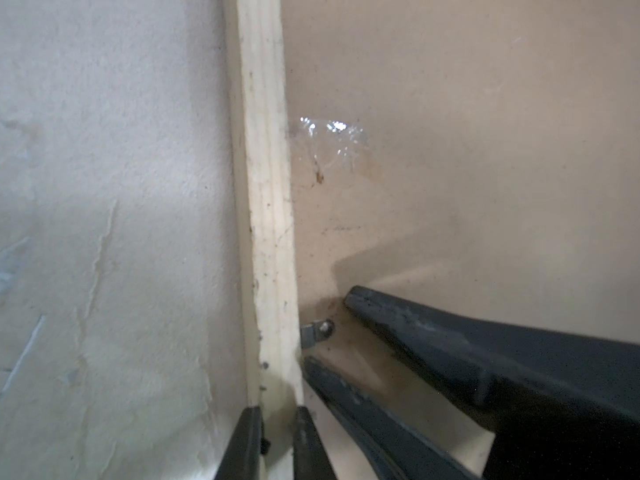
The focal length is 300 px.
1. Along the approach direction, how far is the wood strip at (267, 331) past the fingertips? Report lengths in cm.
1.1
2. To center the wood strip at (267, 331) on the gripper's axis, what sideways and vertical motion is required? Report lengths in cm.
0.2 left and 2.6 up
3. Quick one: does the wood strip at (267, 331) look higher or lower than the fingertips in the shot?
higher
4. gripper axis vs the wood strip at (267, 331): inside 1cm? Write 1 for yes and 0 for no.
0
